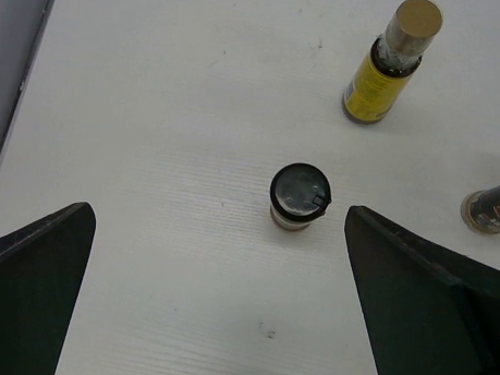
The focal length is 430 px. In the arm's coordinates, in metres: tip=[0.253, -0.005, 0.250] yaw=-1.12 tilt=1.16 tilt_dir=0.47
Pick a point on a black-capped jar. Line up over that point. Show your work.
Black-capped jar: at (300, 196)
Where the gripper would land: (240, 257)
Gap right in the picture ≈ 0.043 m
Gap up in the picture ≈ 0.033 m
Picture right, in the arm's axes = (cos(yaw), sin(yaw)) = (cos(-1.12), sin(-1.12)) = (0.436, -0.900)
Picture up, in the arm's axes = (-sin(yaw), cos(yaw)) = (0.900, 0.436)
Move = gap right * picture right + gap up * picture up = 0.043 * (0.436, -0.900) + 0.033 * (0.900, 0.436) = (0.048, -0.024) m
New position = tip + move = (0.253, -0.005) + (0.048, -0.024) = (0.301, -0.029) m
Distance to move = sqrt(0.048^2 + (-0.024)^2) = 0.054 m
Lined up before the move (within 0.02 m)? 0.054 >= 0.02, so no
